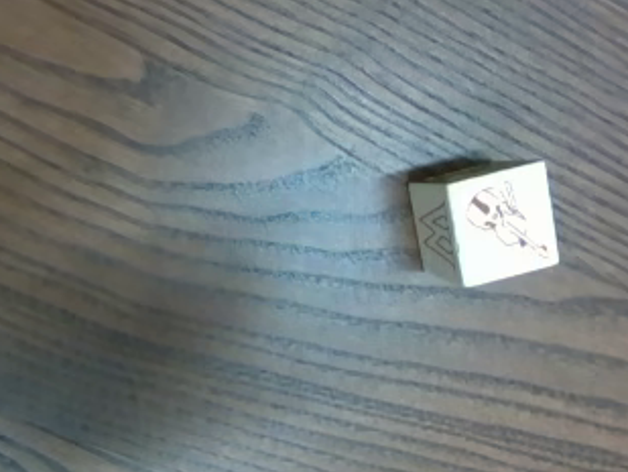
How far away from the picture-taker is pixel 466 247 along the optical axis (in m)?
0.199

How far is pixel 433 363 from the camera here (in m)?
0.233

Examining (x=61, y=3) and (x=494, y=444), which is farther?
(x=494, y=444)

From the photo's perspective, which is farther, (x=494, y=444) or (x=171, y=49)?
(x=494, y=444)

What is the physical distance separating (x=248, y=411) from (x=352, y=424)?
36 millimetres

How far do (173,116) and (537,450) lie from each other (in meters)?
0.172

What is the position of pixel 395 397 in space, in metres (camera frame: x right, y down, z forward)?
(0.027, 0.056, 0.230)

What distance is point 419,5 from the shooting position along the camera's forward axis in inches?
8.71

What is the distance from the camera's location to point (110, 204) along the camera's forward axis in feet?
0.660

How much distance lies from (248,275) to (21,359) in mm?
78

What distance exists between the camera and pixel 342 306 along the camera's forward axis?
223mm

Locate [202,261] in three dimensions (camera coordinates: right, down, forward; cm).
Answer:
(-3.6, 0.8, 21.0)

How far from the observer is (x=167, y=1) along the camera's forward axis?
20.1cm

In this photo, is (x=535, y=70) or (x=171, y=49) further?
(x=535, y=70)

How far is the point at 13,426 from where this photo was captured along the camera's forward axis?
0.198 meters

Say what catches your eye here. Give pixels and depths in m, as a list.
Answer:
- pale cube (486,222): 0.200 m

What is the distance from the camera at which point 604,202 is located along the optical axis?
0.798 feet

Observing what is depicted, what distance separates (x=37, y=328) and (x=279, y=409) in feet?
0.277
